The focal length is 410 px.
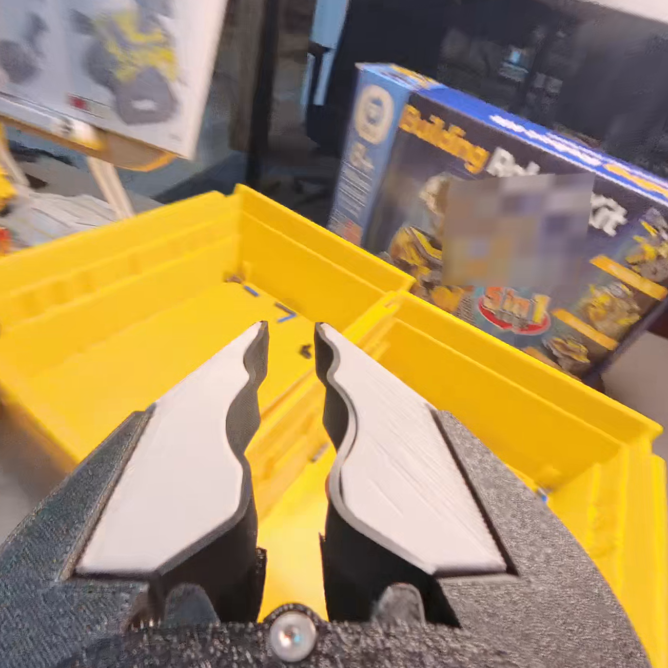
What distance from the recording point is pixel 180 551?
6.0 centimetres

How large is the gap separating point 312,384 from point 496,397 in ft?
0.598

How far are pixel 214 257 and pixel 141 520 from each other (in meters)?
0.413

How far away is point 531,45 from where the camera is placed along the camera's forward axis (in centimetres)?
132.6

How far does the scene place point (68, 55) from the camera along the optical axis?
29.9 cm

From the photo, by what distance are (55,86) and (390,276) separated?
0.992ft

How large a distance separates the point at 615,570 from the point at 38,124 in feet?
1.590

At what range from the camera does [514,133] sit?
1.111ft

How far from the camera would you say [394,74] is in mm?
409

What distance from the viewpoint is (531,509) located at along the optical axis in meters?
0.073

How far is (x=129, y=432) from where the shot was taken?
0.272ft

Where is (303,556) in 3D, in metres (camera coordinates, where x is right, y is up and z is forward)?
(-0.022, -0.156, 0.270)

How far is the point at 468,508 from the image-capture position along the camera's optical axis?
7.2 cm

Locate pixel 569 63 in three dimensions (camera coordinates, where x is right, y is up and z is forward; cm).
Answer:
(64.5, 73.8, 130.1)

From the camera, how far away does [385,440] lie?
8.6 cm

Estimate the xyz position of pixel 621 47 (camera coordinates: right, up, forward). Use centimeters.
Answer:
(20.4, 20.3, 34.2)
